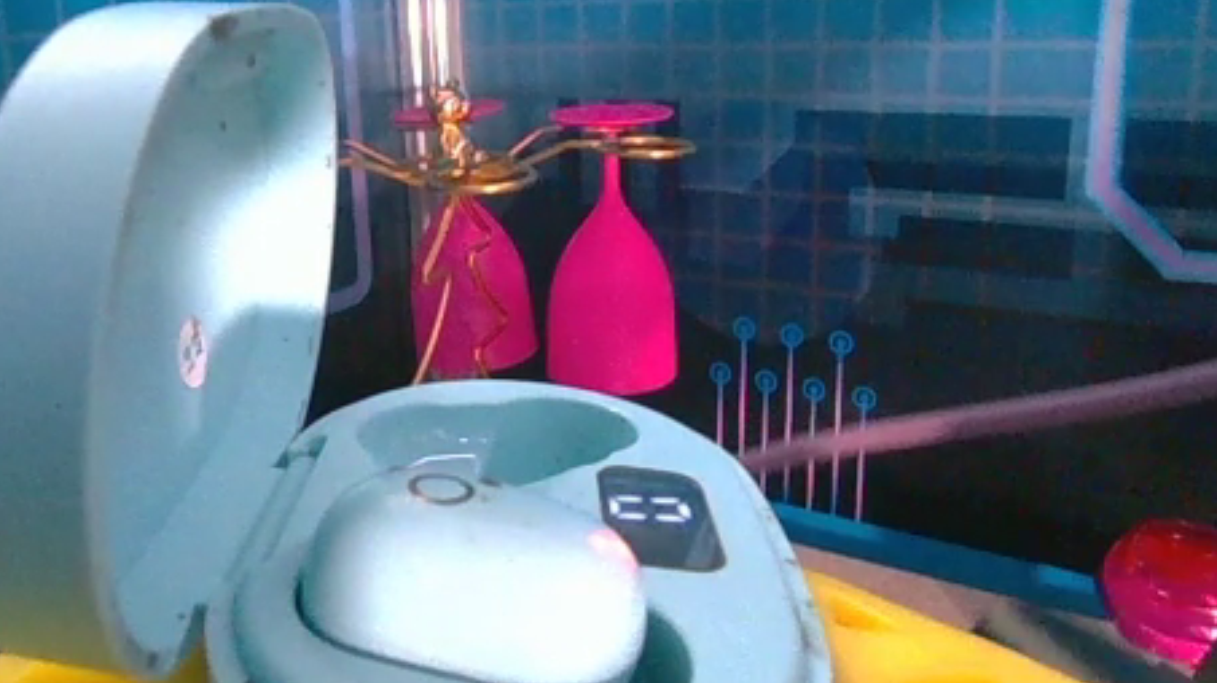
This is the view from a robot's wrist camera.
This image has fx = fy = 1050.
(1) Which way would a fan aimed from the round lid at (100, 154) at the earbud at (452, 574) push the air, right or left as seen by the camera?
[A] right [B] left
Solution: A
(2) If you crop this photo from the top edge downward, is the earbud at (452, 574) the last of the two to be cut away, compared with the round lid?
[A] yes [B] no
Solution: A
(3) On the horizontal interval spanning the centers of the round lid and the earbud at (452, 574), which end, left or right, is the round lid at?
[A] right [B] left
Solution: B
